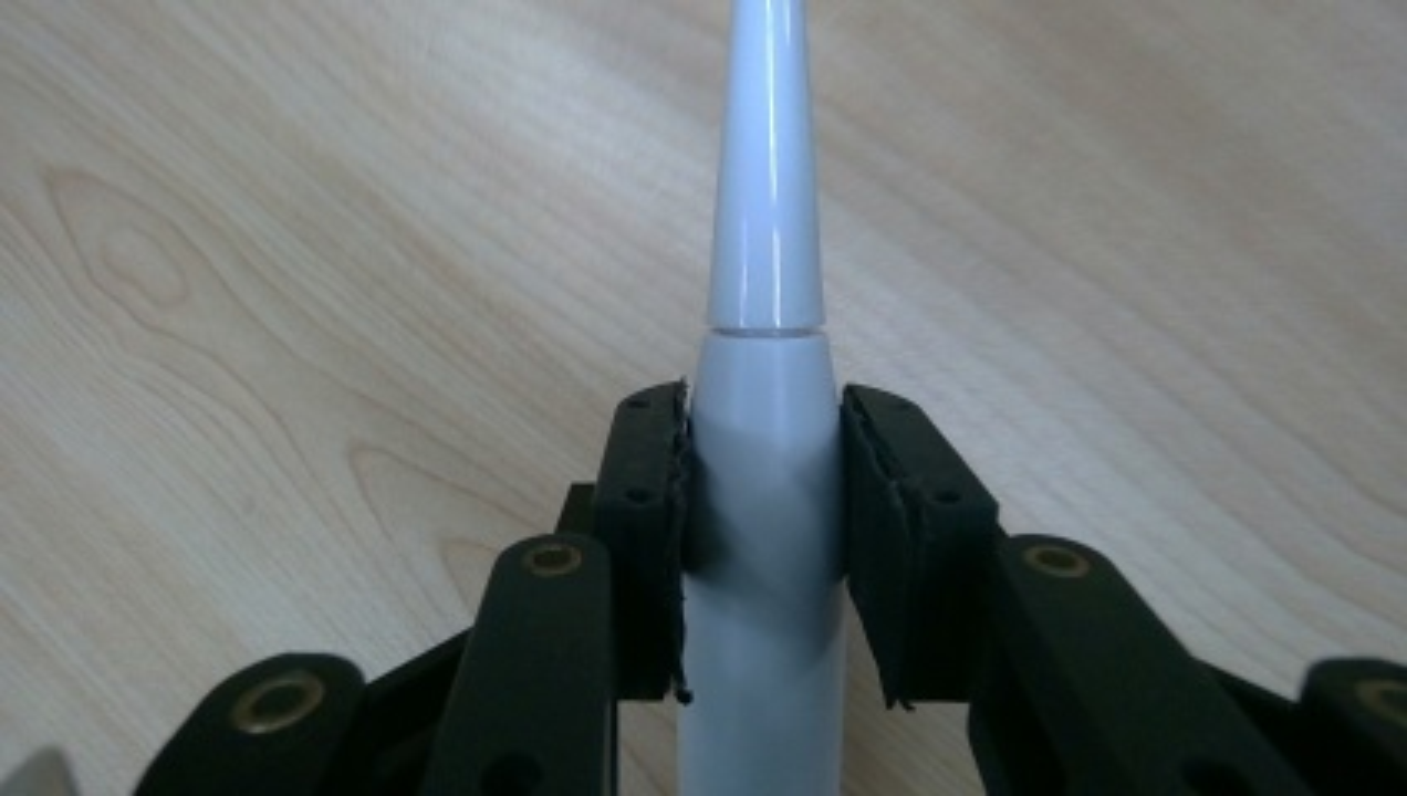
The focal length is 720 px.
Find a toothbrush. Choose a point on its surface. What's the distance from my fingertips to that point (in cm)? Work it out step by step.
Where the fingertips would meet: at (759, 439), depth ≈ 11.2 cm
Toothbrush: at (764, 651), depth ≈ 9.1 cm
Ahead = object depth - fingertip depth = 9.1 - 11.2 = -2.1 cm
Right of the fingertips ≈ -0.1 cm
Down from the fingertips ≈ 2.6 cm
Distance = √(ahead² + right² + down²) = √((-2.1)² + (-0.1)² + 2.6²) = 3.3 cm
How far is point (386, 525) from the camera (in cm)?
15.5
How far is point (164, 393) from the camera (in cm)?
16.2
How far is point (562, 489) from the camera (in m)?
0.152
